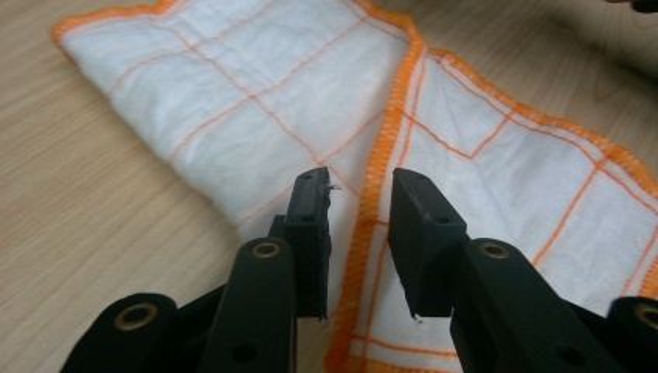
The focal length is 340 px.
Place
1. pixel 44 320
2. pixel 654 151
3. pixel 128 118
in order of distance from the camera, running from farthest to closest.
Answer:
pixel 654 151 > pixel 128 118 > pixel 44 320

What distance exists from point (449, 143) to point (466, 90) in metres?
0.039

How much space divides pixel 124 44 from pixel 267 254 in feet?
0.431

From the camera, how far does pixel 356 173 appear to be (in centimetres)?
13.6

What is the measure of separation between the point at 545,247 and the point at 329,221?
87mm

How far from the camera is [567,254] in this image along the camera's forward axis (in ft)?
0.435

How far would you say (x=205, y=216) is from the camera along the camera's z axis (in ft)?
0.443

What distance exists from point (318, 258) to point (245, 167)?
0.063 metres

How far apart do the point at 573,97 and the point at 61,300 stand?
245 mm

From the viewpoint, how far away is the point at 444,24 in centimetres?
19.3

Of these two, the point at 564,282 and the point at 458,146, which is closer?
the point at 564,282

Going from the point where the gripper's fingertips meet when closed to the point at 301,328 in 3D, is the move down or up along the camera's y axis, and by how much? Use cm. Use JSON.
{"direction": "down", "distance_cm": 4.1}

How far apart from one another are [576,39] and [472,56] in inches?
2.67

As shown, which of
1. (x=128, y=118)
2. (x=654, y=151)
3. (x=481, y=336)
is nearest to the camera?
(x=481, y=336)

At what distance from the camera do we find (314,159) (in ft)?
0.446

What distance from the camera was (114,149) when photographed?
14.6 cm

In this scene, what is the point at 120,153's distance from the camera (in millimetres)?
146

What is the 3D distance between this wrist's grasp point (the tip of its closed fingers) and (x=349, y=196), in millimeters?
18

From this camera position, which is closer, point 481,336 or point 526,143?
point 481,336

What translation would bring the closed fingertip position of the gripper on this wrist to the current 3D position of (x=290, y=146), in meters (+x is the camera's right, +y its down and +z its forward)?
(-0.025, -0.024, 0.022)

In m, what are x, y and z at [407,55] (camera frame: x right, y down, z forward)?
(0.038, -0.065, 0.165)

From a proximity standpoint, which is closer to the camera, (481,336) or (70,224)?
(481,336)

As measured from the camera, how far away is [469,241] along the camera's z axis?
0.073 m

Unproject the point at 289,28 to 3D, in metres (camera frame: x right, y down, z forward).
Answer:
(-0.020, -0.080, 0.169)

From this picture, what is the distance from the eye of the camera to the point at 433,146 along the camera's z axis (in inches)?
5.73

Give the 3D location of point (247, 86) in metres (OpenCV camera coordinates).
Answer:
(-0.036, -0.044, 0.148)

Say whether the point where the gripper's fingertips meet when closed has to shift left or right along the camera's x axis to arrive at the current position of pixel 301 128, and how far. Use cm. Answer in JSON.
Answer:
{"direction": "left", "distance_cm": 2.1}
